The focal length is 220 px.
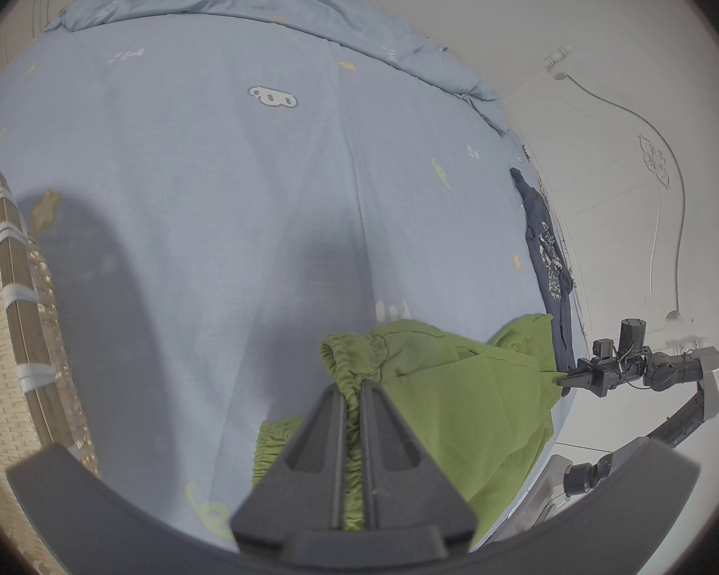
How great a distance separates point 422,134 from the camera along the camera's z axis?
0.284m

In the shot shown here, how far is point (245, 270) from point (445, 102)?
59.1 centimetres

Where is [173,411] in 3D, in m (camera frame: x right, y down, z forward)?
(-0.105, 0.072, 0.087)

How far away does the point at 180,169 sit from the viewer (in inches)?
4.40

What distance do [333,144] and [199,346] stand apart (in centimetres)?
20.6

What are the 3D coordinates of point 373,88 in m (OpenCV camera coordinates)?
(0.025, -0.308, 0.256)

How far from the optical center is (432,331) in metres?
0.160

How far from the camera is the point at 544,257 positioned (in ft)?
1.570

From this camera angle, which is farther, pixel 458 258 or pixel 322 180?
pixel 458 258

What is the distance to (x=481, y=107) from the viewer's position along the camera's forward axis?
0.532m

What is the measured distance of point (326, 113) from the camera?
0.634ft

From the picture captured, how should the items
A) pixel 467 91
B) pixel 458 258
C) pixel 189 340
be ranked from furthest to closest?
pixel 467 91 > pixel 458 258 > pixel 189 340

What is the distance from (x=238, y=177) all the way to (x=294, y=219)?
55mm

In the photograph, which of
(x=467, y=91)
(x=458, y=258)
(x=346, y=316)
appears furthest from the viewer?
(x=467, y=91)

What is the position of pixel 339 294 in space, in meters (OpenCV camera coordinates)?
(-0.014, 0.005, 0.156)

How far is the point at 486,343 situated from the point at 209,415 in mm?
279

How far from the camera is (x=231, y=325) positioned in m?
0.116

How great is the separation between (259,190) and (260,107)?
10.3 centimetres

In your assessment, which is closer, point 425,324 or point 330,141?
point 425,324

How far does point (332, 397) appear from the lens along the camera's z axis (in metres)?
0.084

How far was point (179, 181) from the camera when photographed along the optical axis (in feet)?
0.362

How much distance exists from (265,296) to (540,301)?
51.4 centimetres

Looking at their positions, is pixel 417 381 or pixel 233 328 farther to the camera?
pixel 417 381
